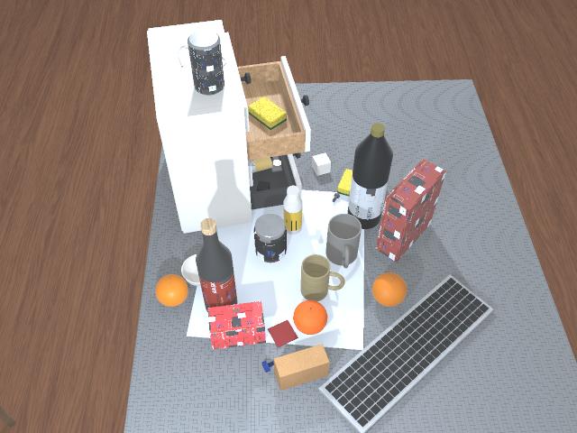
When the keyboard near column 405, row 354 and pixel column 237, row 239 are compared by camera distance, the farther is pixel column 237, row 239.
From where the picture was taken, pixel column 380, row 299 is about four feet away.
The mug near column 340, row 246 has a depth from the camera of five feet.
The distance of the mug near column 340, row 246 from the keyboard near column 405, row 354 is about one foot.
